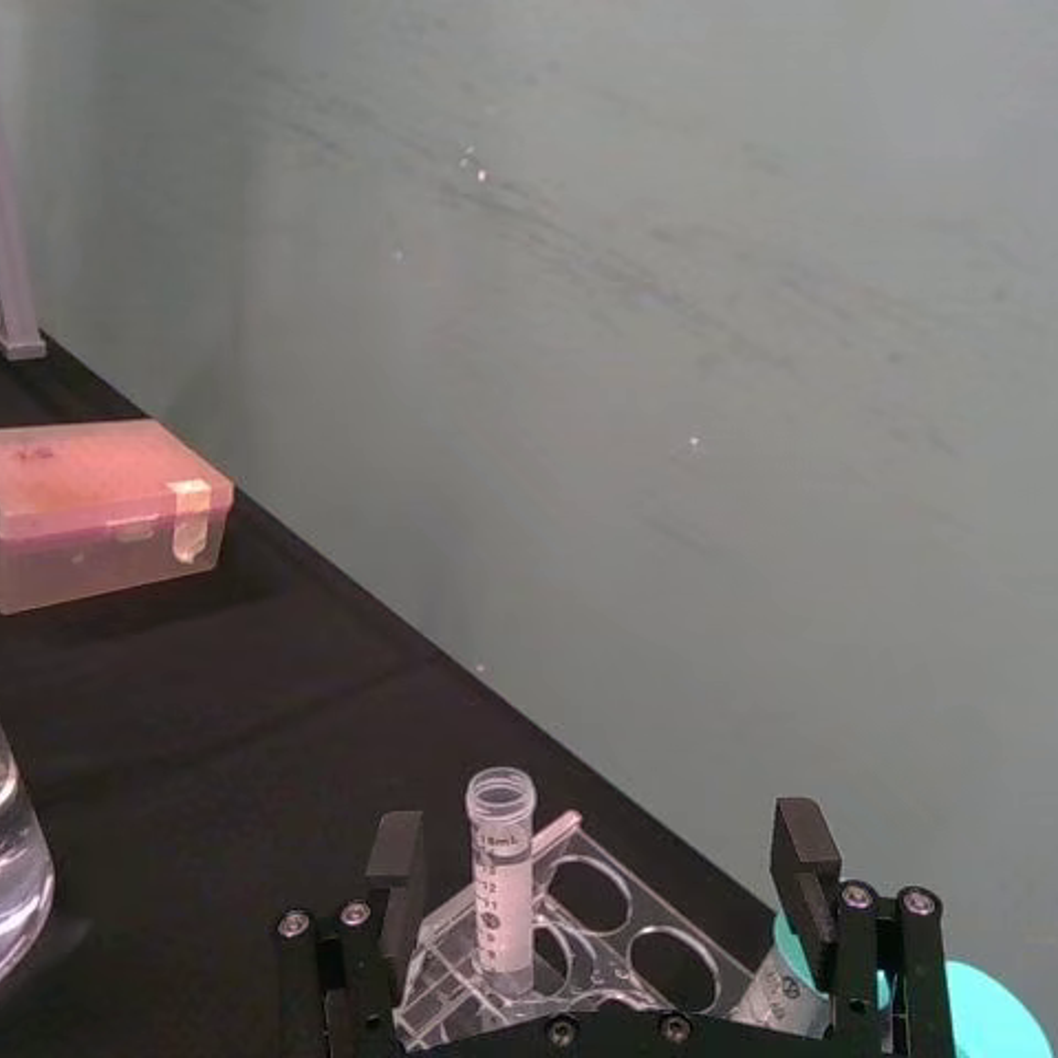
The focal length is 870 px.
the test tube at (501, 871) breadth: 1.6 cm
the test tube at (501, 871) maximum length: 6.2 cm
